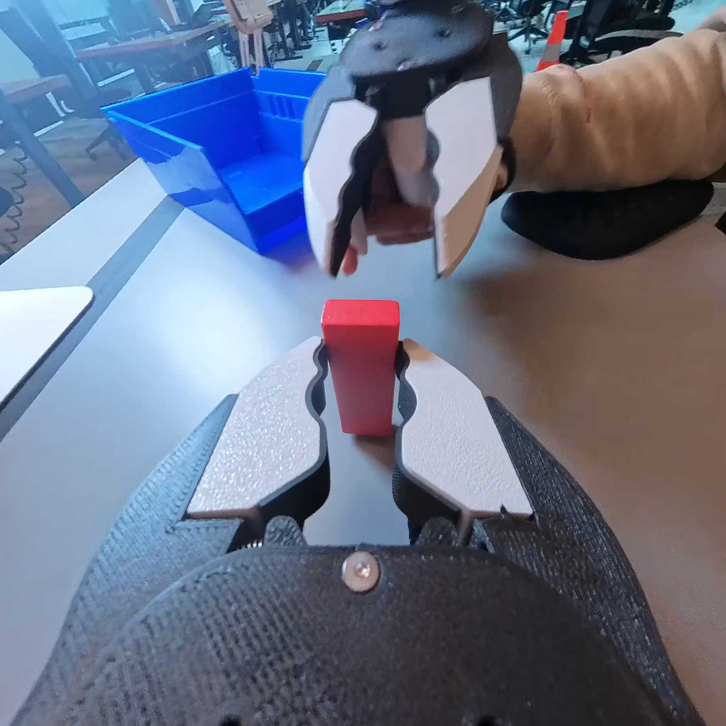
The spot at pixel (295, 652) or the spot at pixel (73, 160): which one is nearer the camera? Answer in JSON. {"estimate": "spot at pixel (295, 652)"}
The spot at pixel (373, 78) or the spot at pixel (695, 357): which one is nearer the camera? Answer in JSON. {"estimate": "spot at pixel (373, 78)"}
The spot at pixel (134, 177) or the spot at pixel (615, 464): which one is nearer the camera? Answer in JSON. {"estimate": "spot at pixel (615, 464)"}
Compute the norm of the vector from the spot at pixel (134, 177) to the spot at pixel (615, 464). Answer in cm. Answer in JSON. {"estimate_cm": 72}
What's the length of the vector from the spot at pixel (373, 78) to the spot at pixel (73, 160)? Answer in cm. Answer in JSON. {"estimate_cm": 462}
